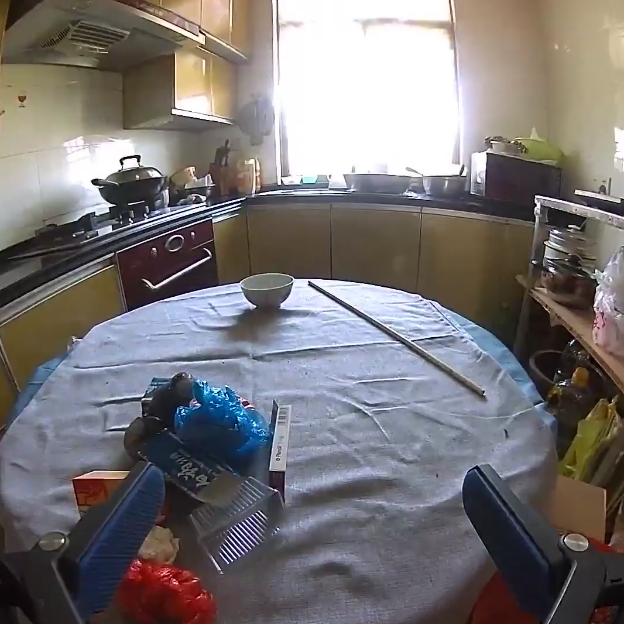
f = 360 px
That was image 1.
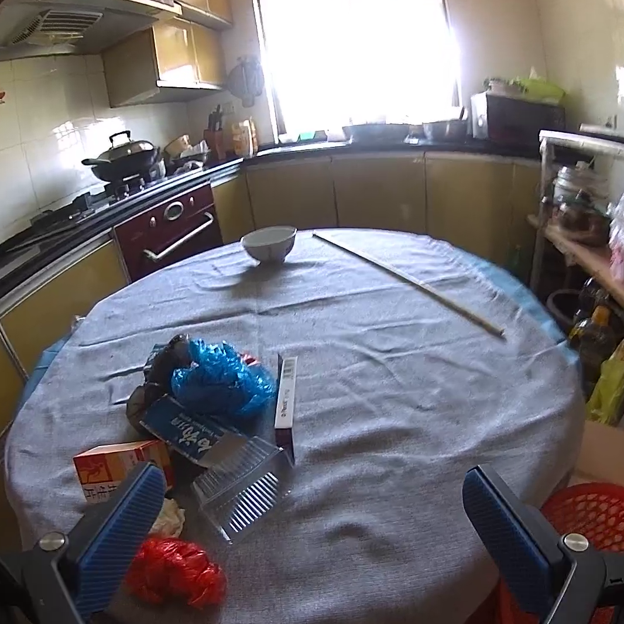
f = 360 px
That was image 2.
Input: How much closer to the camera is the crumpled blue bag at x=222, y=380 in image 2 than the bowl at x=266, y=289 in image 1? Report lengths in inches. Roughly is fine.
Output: 16 inches
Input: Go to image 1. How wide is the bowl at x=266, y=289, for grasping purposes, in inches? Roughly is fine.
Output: 4 inches
